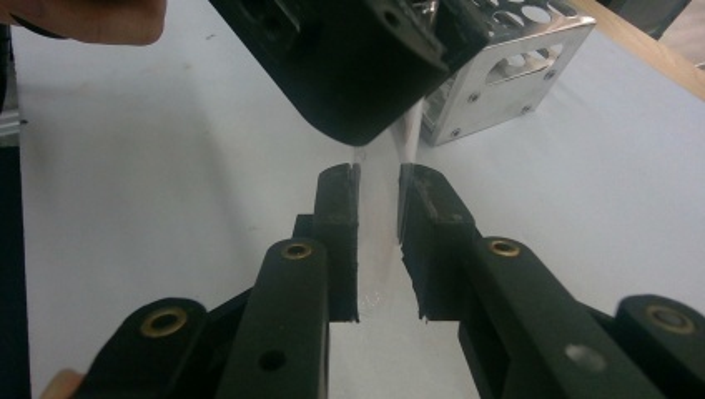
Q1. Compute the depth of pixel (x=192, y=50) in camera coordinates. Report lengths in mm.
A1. 275 mm.

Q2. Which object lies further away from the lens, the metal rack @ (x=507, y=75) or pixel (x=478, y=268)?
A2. The metal rack @ (x=507, y=75).

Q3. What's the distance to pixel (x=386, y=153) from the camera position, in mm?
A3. 79 mm.

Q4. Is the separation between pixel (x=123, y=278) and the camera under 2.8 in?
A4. No.

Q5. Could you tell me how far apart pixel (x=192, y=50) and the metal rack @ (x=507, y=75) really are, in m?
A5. 0.229 m.

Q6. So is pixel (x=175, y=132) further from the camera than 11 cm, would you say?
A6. Yes.

